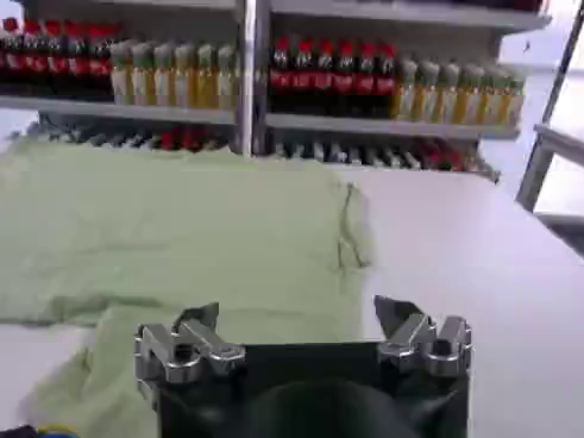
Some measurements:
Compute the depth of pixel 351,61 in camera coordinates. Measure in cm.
89.4
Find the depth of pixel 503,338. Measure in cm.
28.7
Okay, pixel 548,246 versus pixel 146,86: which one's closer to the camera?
pixel 548,246
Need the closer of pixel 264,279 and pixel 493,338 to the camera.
pixel 493,338
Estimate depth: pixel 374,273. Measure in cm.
35.7
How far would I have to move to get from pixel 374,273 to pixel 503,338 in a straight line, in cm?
11.5
